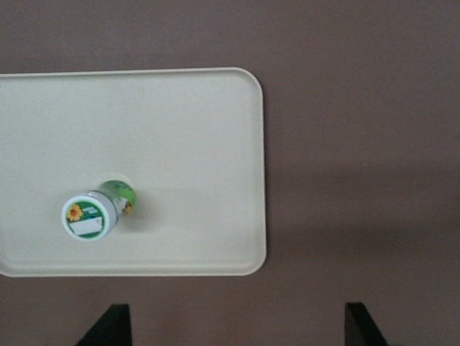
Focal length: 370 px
Find the gripper displacement, left-right and up-down in the camera view, that aligns it with the tray located at (x=176, y=134). Use cm. A rough figure will do. left by 10; up by 7
how far forward along the tool axis is the tray located at (x=176, y=134) relative to the finger tips
Use cm. A rough figure will do. Leave out the unit. 32
